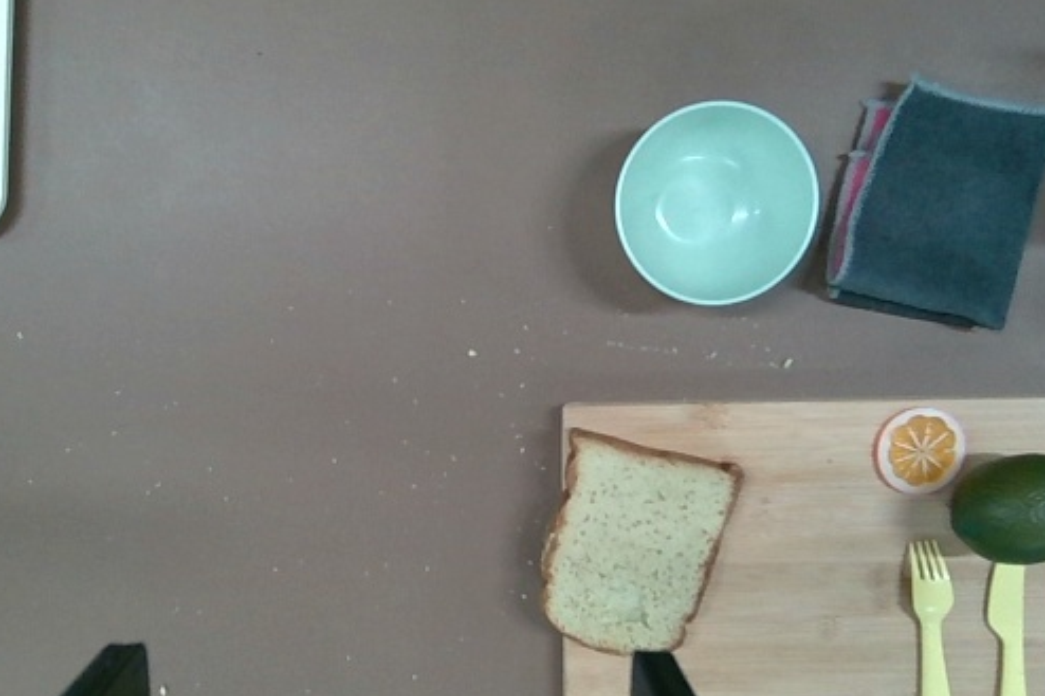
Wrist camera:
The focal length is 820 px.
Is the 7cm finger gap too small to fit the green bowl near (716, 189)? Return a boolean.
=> True
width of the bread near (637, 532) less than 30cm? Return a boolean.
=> True
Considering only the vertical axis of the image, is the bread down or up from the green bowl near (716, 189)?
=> Down.
